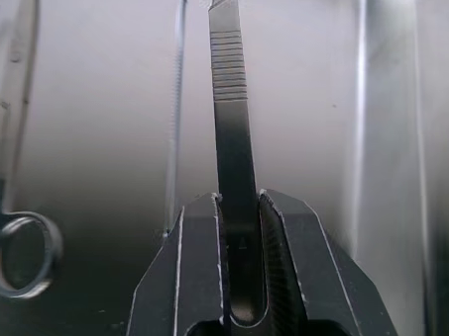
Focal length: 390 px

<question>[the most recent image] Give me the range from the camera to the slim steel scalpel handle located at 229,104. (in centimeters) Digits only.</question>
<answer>11.4</answer>
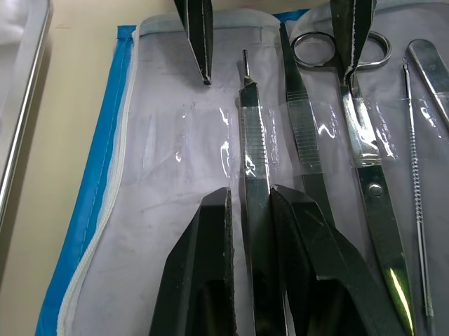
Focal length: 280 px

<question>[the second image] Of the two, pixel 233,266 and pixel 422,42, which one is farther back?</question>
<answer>pixel 422,42</answer>
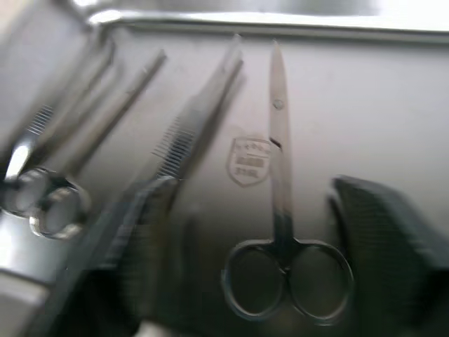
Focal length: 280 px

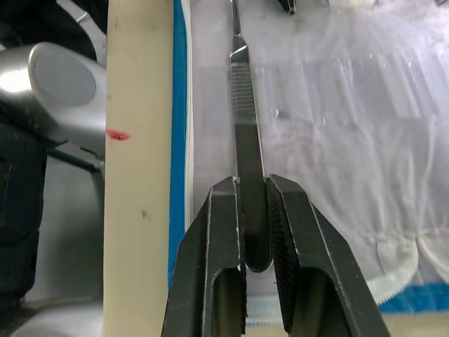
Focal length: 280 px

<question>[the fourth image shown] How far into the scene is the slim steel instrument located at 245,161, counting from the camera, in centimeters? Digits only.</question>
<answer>9.8</answer>
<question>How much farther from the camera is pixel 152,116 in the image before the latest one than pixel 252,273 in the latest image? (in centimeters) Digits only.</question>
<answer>5.3</answer>
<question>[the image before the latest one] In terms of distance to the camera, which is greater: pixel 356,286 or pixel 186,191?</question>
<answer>pixel 186,191</answer>
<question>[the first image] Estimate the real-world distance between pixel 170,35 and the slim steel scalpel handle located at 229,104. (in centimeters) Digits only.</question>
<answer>4.6</answer>
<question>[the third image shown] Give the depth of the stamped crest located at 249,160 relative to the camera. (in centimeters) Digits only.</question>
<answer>11.9</answer>
